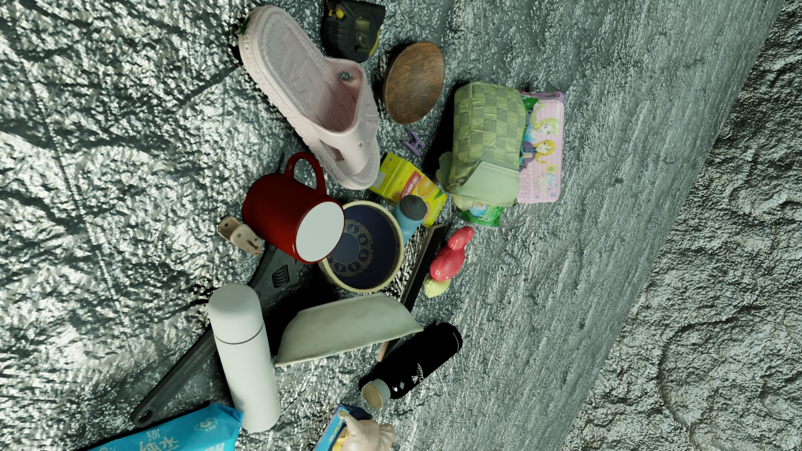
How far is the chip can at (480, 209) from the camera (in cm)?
92.6
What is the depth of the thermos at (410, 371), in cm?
97.9
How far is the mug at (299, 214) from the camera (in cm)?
60.7
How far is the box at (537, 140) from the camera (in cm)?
104.4
